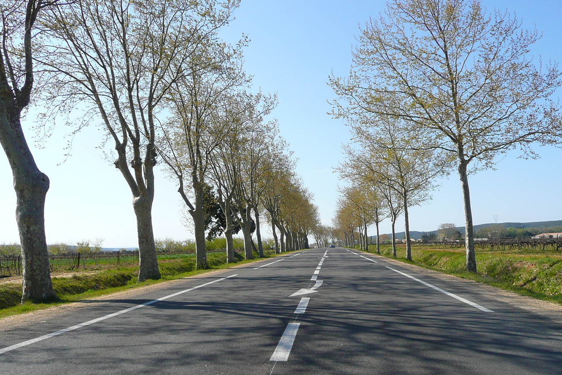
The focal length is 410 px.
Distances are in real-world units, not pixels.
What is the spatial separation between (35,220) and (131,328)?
6.10 metres

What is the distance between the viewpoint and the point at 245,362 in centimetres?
400

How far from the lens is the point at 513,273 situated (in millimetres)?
17901

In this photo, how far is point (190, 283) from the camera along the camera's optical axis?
1239 centimetres

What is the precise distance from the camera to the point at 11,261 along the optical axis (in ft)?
119

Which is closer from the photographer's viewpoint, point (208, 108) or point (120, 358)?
point (120, 358)

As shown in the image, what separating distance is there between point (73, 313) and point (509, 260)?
62.3 ft

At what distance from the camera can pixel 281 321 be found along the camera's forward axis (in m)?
5.86

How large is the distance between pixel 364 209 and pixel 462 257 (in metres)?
23.2

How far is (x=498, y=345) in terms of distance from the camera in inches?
186

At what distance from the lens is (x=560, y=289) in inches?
535

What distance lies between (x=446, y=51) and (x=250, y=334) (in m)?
16.7

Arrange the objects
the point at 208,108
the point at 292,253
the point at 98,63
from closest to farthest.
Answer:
the point at 98,63
the point at 208,108
the point at 292,253

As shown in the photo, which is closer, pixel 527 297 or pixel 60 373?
pixel 60 373

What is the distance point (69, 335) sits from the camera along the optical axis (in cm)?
518

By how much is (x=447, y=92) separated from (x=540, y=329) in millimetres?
13881

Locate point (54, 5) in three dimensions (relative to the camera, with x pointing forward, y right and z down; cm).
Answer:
(1231, -709, -567)

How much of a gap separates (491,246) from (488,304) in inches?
1387

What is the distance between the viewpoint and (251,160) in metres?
36.5

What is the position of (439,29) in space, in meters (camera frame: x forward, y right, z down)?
(17.83, 6.84, -6.85)

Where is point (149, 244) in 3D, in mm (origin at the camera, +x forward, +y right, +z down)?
(16329, -5322, 2288)

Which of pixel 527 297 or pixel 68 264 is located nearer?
pixel 527 297

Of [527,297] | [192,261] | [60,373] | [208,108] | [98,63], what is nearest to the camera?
[60,373]
